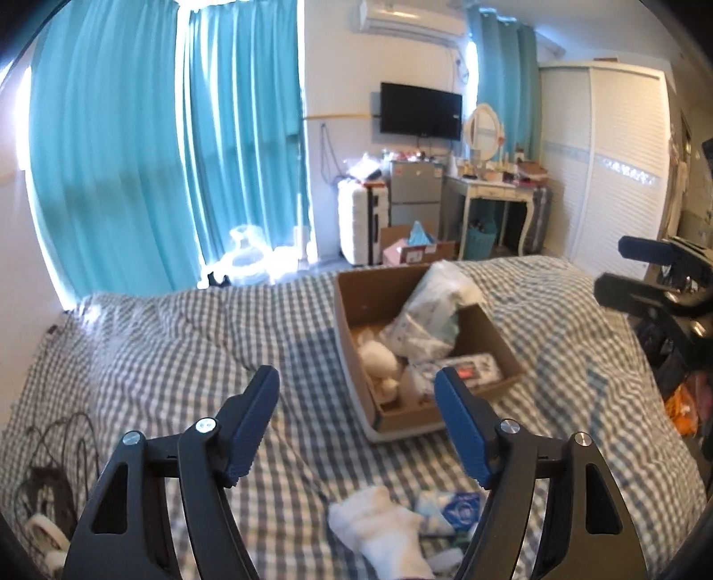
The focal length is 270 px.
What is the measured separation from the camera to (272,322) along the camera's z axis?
479mm

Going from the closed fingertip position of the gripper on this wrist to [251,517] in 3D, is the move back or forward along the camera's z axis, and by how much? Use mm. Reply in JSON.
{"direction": "forward", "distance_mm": 63}

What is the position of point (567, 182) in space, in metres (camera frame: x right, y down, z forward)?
(1.954, -1.080, 1.774)

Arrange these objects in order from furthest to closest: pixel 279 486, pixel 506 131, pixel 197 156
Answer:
1. pixel 506 131
2. pixel 197 156
3. pixel 279 486

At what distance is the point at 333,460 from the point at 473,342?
24.8 centimetres

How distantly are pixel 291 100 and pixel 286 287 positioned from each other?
6.108 ft

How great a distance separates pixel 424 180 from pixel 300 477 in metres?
1.894

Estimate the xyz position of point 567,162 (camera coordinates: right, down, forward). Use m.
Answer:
(1.947, -1.259, 1.696)

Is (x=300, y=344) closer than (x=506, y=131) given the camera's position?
Yes

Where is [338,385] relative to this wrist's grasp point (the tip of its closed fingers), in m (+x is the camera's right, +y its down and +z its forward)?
(-0.021, 0.084, 0.241)

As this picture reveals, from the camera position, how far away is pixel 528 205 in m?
1.911

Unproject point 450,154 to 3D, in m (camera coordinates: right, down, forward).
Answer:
(0.804, -1.220, 1.966)

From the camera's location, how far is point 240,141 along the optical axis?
1.688 m

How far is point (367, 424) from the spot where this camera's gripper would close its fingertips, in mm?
180

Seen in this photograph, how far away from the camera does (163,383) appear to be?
0.977 feet

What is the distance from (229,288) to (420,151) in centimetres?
175.9

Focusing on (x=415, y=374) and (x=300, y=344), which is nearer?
(x=415, y=374)

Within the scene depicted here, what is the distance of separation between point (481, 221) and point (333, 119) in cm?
149.7

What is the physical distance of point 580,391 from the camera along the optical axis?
27.8 centimetres

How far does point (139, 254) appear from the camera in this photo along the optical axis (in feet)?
3.417

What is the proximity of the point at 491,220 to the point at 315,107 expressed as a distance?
69.46 inches

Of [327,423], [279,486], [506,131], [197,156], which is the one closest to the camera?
[279,486]

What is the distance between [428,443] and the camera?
30.7cm

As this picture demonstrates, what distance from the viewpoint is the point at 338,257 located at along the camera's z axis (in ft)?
7.466

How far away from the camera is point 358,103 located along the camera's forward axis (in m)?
1.666

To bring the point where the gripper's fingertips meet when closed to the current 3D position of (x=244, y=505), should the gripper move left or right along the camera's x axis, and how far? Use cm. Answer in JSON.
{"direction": "left", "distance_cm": 11.1}

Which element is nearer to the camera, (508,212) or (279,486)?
(279,486)
